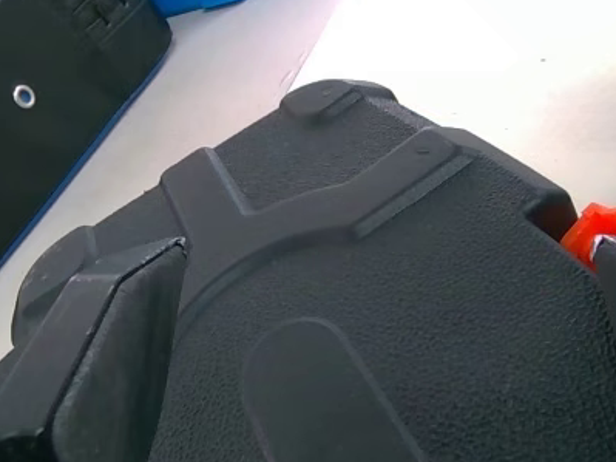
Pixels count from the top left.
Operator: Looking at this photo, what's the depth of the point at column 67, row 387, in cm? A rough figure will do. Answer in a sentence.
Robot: The z-distance from the camera to the point at column 67, row 387 is 6 cm.
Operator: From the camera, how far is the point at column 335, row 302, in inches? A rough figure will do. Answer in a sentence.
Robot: From the lens, the point at column 335, row 302 is about 6 in away.
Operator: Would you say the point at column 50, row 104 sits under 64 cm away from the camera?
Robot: yes
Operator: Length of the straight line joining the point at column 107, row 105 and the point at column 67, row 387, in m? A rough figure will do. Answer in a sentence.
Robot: Measured in 3D, the distance from the point at column 107, row 105 to the point at column 67, row 387 is 0.39 m.
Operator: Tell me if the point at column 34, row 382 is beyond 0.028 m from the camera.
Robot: yes
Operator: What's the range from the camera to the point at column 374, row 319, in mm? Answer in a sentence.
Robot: The point at column 374, row 319 appears at a camera distance of 131 mm.
